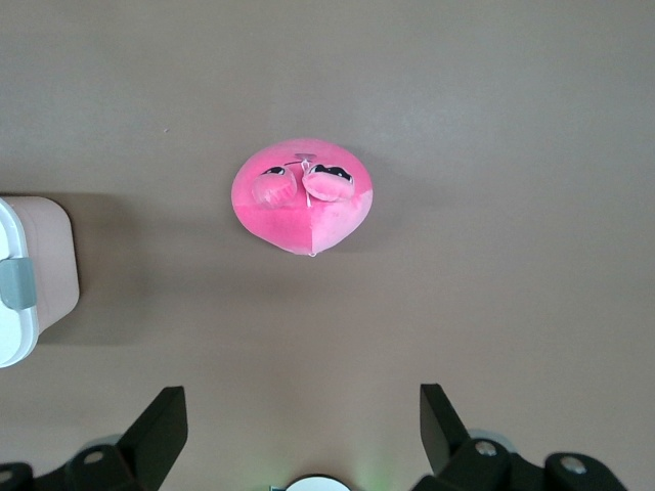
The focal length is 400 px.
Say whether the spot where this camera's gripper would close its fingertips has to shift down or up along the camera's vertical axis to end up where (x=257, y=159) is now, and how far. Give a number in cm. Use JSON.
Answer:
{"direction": "up", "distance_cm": 17.3}

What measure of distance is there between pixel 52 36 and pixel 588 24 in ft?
2.483

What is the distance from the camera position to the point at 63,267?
59.4 cm

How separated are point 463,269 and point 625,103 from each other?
12.89 inches

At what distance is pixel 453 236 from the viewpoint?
24.04 inches

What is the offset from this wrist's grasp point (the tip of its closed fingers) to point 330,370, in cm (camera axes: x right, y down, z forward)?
(1.1, 14.9, 50.3)

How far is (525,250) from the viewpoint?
0.611 m

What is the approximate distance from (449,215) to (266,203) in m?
0.294

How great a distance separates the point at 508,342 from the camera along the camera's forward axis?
64.5 cm

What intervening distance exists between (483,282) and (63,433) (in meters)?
0.783

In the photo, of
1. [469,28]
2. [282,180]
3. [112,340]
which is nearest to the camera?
[282,180]

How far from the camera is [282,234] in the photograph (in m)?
0.485

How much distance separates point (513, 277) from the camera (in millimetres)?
621

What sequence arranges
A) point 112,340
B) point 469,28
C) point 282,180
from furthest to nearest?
point 112,340
point 469,28
point 282,180

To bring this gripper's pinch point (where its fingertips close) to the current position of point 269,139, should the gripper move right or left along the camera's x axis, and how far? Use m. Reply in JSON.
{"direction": "left", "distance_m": 0.079}

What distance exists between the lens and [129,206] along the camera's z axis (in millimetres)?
617

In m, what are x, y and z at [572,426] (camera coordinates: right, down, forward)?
(0.418, 0.308, 0.675)

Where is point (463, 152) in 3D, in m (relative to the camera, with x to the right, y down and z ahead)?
(0.196, -0.139, 0.583)

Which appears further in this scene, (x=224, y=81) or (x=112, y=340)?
(x=112, y=340)

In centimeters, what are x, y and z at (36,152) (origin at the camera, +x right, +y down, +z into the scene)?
(-45.2, -14.5, 60.3)

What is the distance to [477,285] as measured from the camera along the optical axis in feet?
2.054

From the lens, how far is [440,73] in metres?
0.560

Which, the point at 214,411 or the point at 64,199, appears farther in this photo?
the point at 214,411

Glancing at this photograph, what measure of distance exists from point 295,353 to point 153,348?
24.2 cm

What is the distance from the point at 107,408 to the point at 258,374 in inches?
11.12

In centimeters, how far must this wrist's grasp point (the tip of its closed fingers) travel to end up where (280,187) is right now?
29.9

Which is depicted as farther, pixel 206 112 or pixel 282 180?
pixel 206 112
